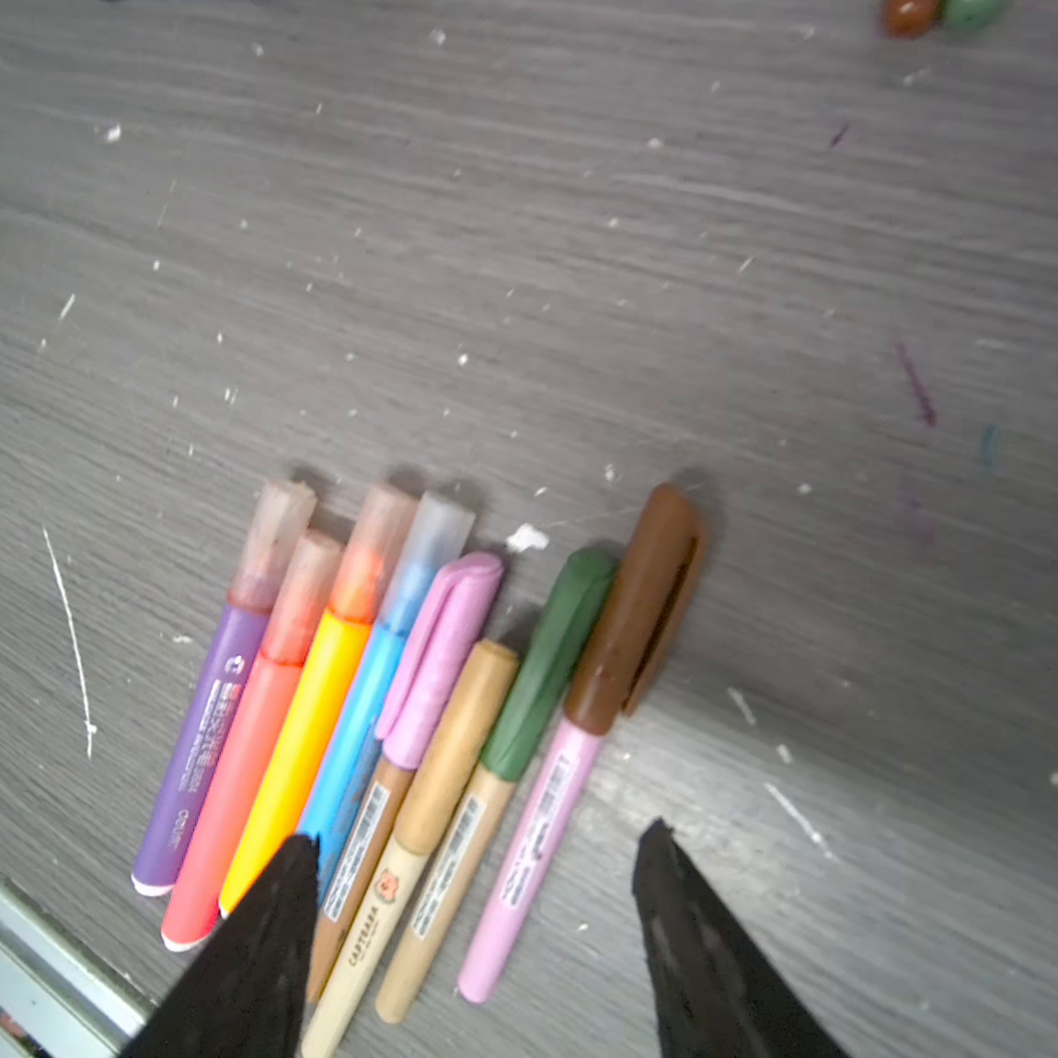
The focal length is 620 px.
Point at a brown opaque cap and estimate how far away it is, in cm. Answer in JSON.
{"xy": [659, 569], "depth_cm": 14.4}
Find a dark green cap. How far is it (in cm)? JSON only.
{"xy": [579, 592], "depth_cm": 14.7}
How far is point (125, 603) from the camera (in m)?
0.21
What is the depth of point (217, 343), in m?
0.20
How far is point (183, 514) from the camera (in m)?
0.20
